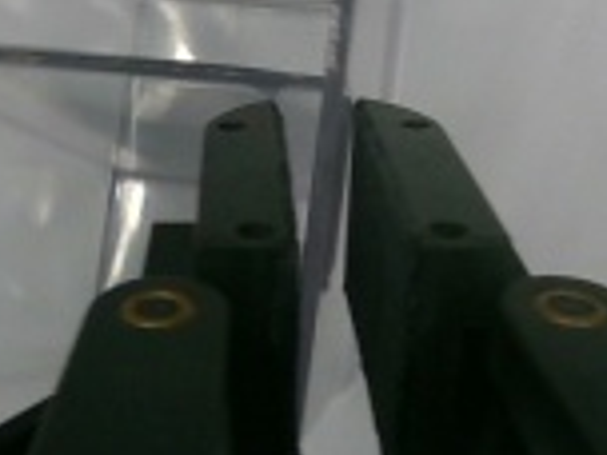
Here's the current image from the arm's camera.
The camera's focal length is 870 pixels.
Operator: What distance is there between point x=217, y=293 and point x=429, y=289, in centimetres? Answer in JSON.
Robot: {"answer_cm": 2.0}
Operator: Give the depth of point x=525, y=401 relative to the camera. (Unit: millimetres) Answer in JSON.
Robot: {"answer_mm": 73}
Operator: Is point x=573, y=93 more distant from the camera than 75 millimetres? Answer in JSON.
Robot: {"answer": true}
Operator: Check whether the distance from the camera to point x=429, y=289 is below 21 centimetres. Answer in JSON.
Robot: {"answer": true}
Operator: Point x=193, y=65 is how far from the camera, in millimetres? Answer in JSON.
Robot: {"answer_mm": 195}
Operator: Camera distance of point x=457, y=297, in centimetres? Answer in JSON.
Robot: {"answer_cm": 8.4}
